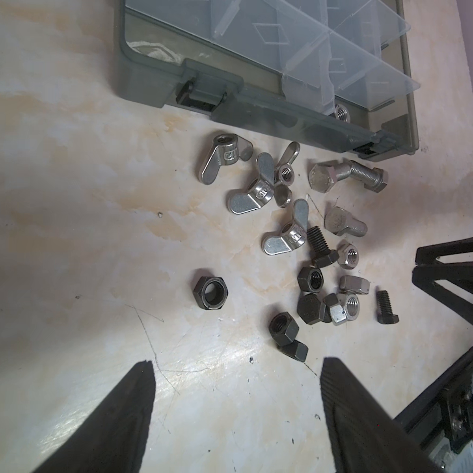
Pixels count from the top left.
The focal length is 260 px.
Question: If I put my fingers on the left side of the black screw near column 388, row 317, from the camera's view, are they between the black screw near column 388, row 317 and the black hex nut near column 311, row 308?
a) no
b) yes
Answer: b) yes

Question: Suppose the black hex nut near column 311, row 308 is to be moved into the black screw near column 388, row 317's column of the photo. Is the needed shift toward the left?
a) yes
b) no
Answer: b) no

